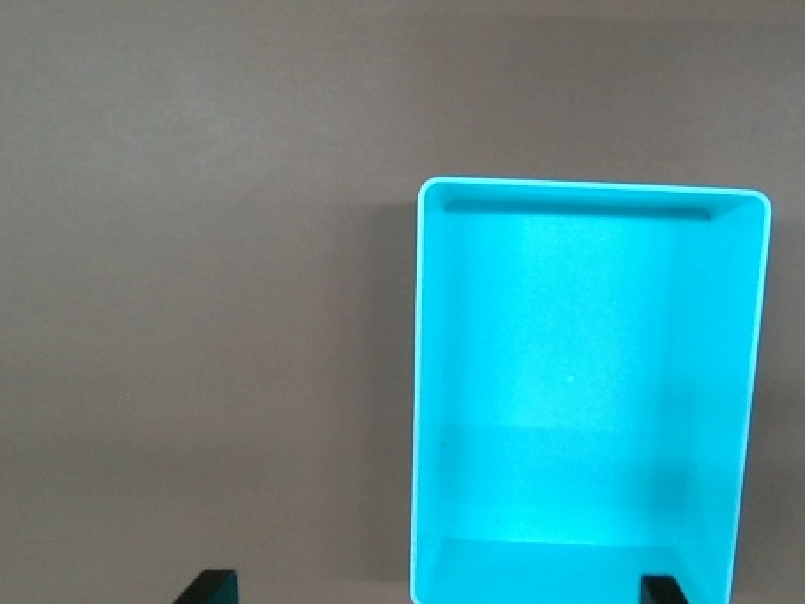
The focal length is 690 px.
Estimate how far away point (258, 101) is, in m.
0.55
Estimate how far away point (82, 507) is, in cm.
60.7
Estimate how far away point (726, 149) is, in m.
0.55
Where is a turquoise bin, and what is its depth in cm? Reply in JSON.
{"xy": [588, 311], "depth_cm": 56.7}
